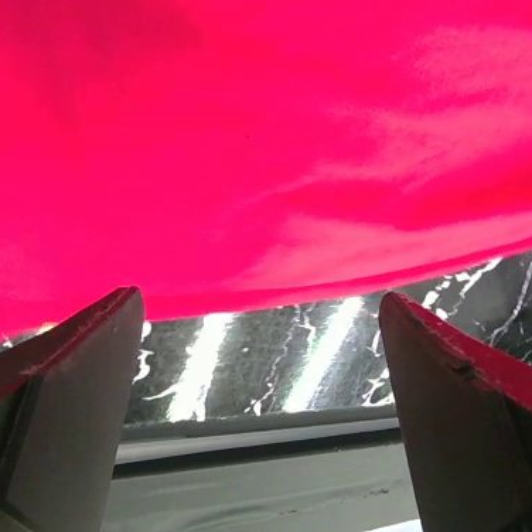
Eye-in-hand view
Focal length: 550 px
Query: The red cloth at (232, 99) closer than 38 mm to the fingertips? Yes or no?
Result: No.
